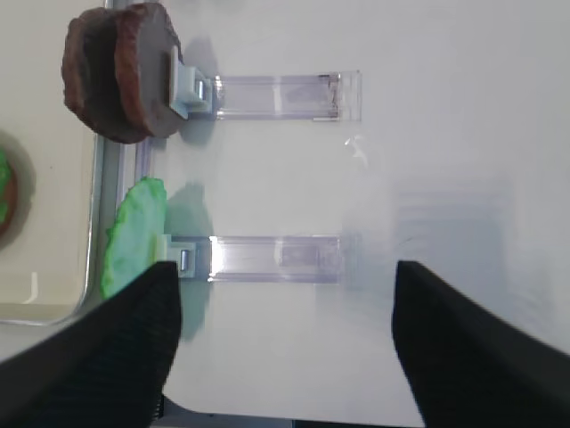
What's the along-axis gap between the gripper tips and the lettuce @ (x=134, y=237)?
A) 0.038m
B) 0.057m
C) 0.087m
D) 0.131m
D) 0.131m
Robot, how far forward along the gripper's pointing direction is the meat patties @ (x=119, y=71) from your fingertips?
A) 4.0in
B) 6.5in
B) 6.5in
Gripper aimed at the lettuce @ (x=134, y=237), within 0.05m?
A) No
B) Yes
A) No
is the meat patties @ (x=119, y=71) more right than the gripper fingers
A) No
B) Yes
A) No
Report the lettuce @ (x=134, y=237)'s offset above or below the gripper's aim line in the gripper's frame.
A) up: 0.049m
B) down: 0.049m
B) down: 0.049m
